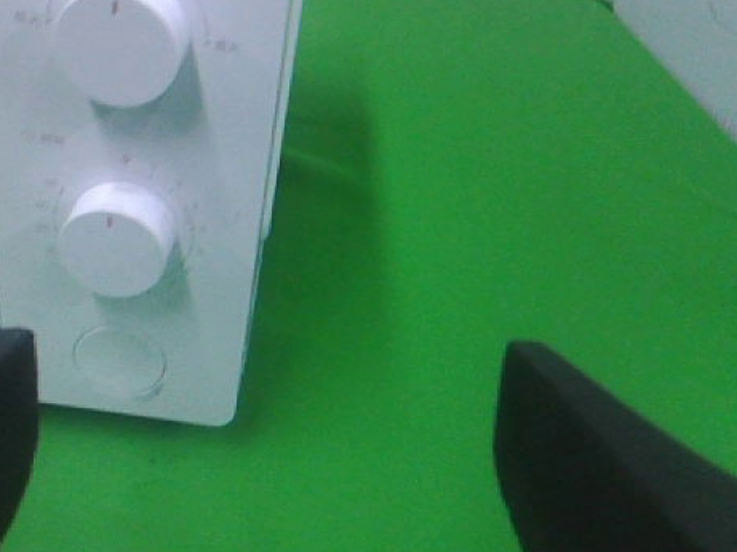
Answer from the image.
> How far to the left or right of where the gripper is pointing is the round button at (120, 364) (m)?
Left: 0.057 meters.
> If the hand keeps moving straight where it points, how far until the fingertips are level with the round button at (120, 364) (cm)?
16.2 centimeters.
